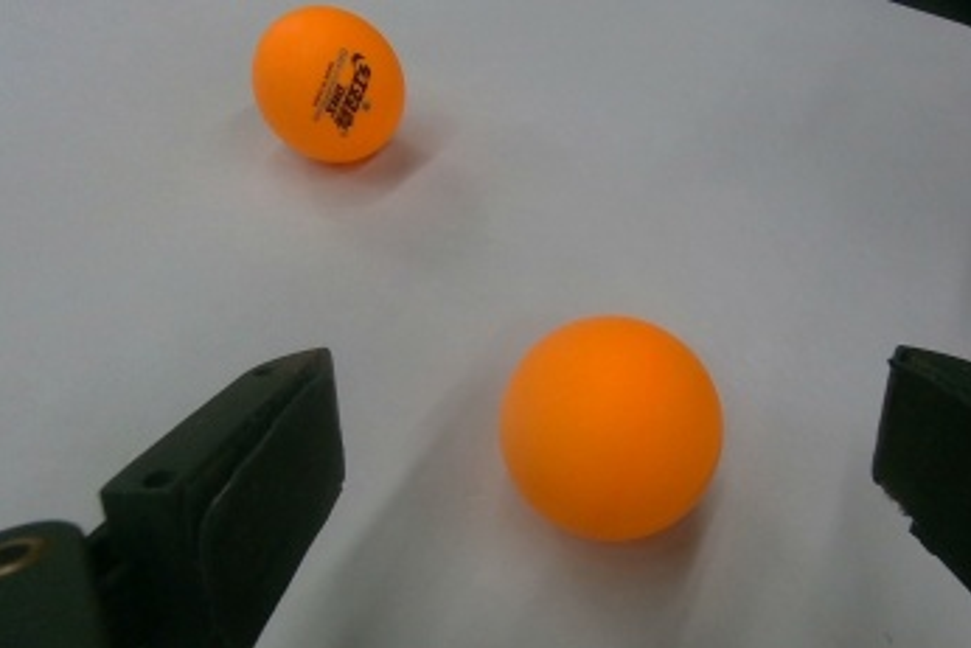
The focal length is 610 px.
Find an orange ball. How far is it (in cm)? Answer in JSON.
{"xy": [613, 408], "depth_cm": 9.4}
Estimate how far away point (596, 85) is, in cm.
22.2
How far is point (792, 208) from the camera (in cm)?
19.0
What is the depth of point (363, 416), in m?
0.131
